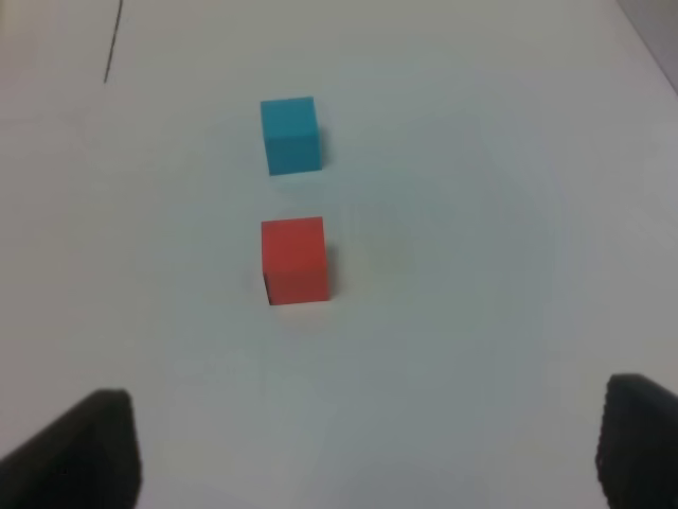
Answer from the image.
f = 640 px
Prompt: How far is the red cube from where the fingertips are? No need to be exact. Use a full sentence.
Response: From the fingertips, the distance to the red cube comes to 11 in.

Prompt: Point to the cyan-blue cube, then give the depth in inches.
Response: 290,134, 18 in

